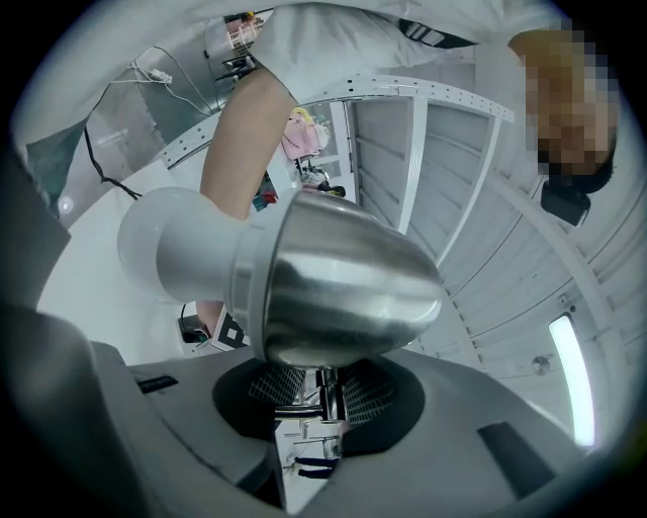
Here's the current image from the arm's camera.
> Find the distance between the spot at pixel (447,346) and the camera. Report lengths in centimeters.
219.6 cm
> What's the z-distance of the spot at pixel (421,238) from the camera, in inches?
43.3 in
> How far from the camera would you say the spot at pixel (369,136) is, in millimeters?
637 mm
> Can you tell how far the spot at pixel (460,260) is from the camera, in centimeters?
172.2 cm
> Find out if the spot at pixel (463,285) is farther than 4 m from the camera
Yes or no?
No
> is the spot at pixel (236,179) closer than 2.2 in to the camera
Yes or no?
No
